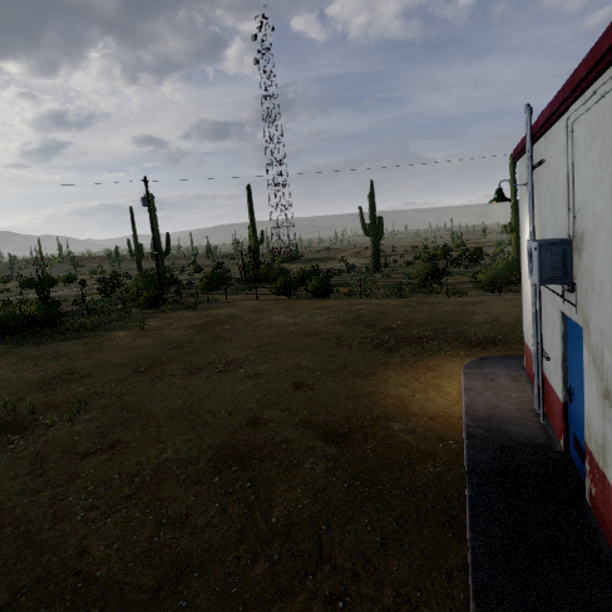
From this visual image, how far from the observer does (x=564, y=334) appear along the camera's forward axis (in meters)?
5.88

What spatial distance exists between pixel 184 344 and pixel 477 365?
10.6 meters

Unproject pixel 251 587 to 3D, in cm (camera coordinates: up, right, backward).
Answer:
(-295, -57, -437)

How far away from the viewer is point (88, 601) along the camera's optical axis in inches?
171

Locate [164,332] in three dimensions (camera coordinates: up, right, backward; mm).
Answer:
(-1193, -6404, -18285)

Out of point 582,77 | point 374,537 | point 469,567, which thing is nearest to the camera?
point 582,77

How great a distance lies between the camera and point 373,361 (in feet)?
36.8

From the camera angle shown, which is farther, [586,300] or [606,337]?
[586,300]

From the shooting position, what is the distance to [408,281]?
32932 mm

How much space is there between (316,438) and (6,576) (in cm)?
449

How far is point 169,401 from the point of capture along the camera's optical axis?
9762 millimetres

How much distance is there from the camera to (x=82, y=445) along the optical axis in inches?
311

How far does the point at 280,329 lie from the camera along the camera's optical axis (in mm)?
16488

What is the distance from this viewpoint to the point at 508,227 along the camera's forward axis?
121ft

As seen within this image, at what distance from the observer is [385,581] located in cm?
428

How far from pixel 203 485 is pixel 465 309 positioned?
14.3 meters

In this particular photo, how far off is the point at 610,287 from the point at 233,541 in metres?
4.99

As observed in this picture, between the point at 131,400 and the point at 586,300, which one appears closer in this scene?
the point at 586,300

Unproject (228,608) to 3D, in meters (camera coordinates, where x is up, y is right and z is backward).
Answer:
(-3.01, -0.77, -4.16)

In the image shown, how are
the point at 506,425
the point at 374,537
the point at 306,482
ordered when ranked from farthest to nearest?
the point at 506,425
the point at 306,482
the point at 374,537

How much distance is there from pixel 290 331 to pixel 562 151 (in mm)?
11768

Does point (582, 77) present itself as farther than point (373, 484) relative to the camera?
No

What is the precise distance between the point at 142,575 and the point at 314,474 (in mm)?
2565
